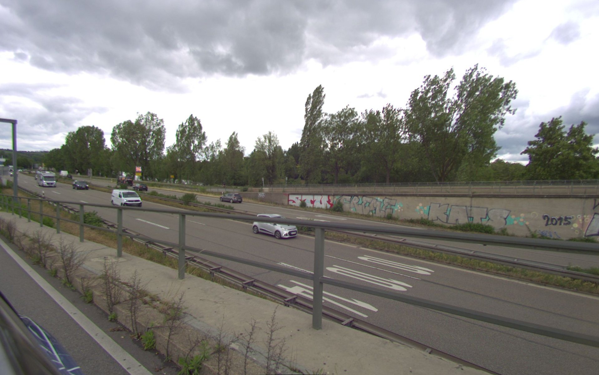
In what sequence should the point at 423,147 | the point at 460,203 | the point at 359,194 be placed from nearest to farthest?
the point at 460,203
the point at 359,194
the point at 423,147

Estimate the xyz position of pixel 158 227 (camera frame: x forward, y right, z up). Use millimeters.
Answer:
(24127, -10529, -3132)

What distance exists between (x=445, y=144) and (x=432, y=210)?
1534 centimetres

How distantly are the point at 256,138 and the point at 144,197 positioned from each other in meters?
30.6

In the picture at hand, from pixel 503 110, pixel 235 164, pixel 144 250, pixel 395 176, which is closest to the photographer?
pixel 144 250

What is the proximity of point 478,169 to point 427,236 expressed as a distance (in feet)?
87.6

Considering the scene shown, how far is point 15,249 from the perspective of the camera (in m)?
7.87

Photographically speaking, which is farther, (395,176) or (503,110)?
(395,176)

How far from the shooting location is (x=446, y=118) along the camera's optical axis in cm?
4023

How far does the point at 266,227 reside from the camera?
22.9 meters

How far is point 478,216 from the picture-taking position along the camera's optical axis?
29436 mm

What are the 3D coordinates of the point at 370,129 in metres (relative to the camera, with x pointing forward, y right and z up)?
(41.95, 10.23, 7.49)

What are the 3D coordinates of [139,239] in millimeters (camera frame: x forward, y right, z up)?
(17317, -8620, -2864)

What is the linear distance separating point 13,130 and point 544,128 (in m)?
52.6

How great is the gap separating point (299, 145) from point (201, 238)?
139 feet

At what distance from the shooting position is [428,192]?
127 feet

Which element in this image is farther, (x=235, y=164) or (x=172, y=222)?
(x=235, y=164)

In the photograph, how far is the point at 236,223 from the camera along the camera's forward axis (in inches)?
1105

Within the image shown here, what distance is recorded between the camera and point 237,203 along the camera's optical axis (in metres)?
45.5

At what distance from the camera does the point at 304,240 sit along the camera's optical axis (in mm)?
22165

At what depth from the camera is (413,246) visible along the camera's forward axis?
62.2 ft

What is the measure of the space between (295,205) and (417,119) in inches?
892

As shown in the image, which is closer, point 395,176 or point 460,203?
point 460,203
